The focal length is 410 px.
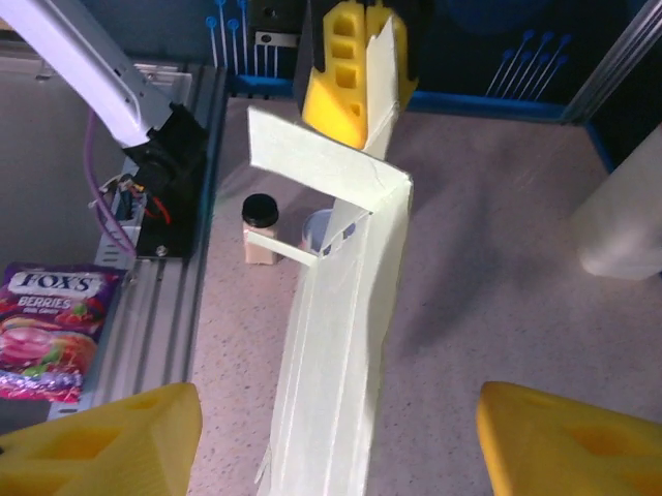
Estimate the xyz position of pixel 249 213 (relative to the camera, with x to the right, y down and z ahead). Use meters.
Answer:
(-0.096, -0.045, 0.473)

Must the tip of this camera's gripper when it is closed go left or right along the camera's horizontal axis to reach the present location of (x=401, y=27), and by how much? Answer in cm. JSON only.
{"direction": "right", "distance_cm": 3.1}

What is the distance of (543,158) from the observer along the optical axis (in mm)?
748

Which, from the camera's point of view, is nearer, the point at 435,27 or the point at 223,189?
the point at 223,189

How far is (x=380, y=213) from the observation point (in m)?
0.120

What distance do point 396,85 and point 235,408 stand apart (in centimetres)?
40.7

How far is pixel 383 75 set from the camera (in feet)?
0.546

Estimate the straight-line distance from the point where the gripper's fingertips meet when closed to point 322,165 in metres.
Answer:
0.062

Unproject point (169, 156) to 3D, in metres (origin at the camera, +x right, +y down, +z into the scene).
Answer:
(-0.185, -0.109, 0.457)

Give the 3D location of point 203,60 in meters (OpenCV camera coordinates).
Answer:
(-0.238, -0.354, 0.741)

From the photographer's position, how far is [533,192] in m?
0.697

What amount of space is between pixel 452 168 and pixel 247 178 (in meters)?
0.348

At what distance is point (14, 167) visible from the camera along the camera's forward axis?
581 millimetres

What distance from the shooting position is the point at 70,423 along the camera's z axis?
7.1 centimetres

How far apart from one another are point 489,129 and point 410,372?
0.509m

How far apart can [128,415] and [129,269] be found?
0.503 m

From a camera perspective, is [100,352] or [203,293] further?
[203,293]

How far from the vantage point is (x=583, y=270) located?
2.049 feet

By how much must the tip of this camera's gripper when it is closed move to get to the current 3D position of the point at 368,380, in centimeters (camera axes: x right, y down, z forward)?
(0.7, -0.4, 0.4)

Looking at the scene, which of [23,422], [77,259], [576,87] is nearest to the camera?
[23,422]

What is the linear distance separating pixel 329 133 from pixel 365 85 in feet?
0.095

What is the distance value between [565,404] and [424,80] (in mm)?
827

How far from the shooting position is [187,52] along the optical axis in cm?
72.6

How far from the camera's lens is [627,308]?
0.599 m

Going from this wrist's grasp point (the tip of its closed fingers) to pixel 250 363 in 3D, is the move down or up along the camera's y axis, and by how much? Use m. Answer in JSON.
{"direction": "down", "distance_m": 0.098}

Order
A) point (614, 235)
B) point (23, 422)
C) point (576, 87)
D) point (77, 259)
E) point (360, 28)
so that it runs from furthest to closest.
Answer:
point (576, 87) → point (614, 235) → point (77, 259) → point (23, 422) → point (360, 28)

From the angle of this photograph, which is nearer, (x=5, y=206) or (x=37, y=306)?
(x=37, y=306)
